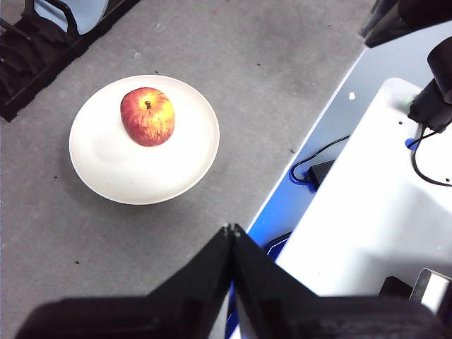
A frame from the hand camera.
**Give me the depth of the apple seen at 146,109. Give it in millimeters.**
It's about 410 millimeters away.

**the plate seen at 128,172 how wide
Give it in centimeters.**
Just about 20.0 centimeters.

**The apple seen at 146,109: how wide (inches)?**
About 2.7 inches, judging by the image.

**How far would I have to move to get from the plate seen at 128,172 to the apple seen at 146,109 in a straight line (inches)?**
Close to 3.6 inches.

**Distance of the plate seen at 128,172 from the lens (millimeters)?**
It's roughly 438 millimeters from the lens.

